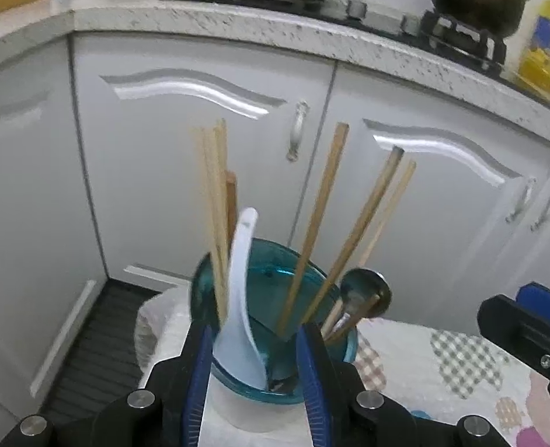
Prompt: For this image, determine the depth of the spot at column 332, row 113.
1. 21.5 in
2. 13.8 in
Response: 1.

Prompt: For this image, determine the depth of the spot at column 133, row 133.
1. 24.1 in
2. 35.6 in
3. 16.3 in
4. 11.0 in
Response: 1.

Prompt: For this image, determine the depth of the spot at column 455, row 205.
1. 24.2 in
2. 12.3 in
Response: 1.

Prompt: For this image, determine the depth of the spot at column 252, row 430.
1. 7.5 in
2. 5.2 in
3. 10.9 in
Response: 3.

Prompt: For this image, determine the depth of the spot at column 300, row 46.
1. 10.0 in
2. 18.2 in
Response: 2.

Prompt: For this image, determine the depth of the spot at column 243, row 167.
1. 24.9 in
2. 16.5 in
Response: 1.

